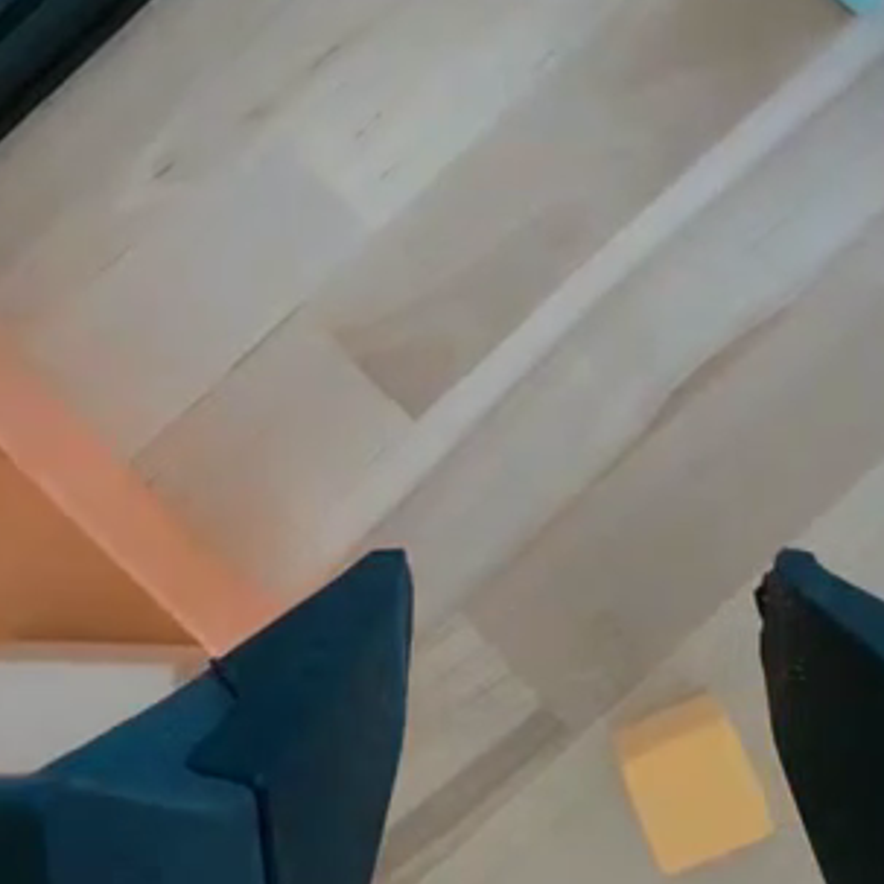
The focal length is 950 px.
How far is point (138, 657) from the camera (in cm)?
25.4
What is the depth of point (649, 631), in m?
0.262
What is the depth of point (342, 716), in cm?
7.8
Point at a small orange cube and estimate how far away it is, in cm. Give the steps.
Position in the image: (687, 783)
Opposite edges: (659, 709), (723, 857)
Size in the image = sqrt((723 - 659)^2 + (857 - 709)^2) = 161 px
Real size ≈ 3.9 cm
Distance from the camera = focal length * real size / size in the image = 950 * 3.9 / 161 = 23.0 cm
